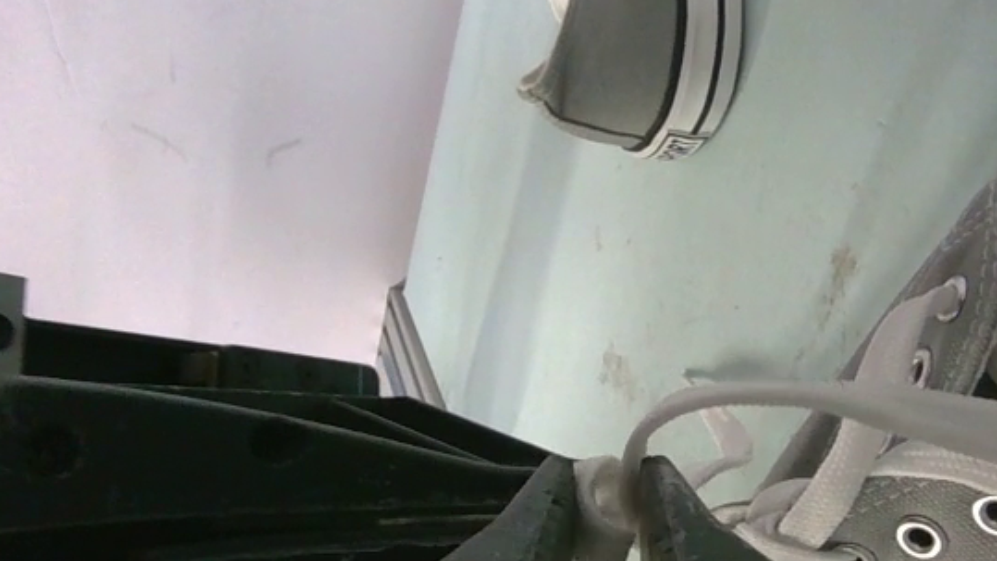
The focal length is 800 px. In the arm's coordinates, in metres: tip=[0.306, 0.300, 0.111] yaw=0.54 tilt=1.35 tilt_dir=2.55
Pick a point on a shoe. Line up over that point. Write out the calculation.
Shoe: at (631, 84)
Going straight down, the gripper lands at: (603, 467)
Error right in the picture ≈ -0.092 m (measured parallel to the ground, though from here the point appears right of the landing spot)
Error up in the picture ≈ 0.144 m
Picture right, in the arm's axes = (cos(yaw), sin(yaw)) = (cos(0.54), sin(0.54)) = (0.858, 0.514)
Picture up, in the arm's axes = (-sin(yaw), cos(yaw)) = (-0.514, 0.858)
Move = error right · picture right + error up · picture up = -0.092 · (0.858, 0.514) + 0.144 · (-0.514, 0.858) = (-0.153, 0.076) m
Target = tip + move = (0.306, 0.300) + (-0.153, 0.076) = (0.153, 0.376) m
Length of the move = √((-0.153)² + 0.076²) = 0.171 m
Lined up before moving (within 0.02 m)? 0.171 ≥ 0.02, so no
